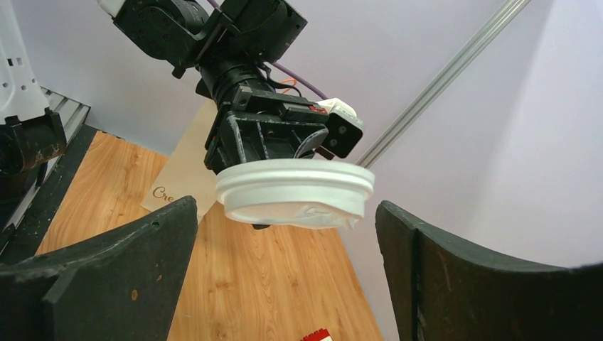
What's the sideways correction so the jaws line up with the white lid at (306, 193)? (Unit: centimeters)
Right 1.0 centimetres

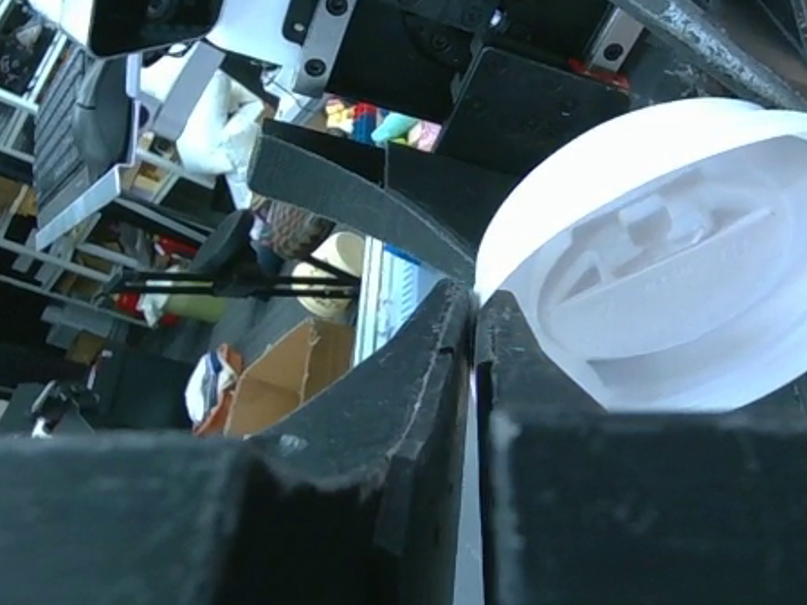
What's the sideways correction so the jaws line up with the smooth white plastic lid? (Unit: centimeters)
Right 4.3 centimetres

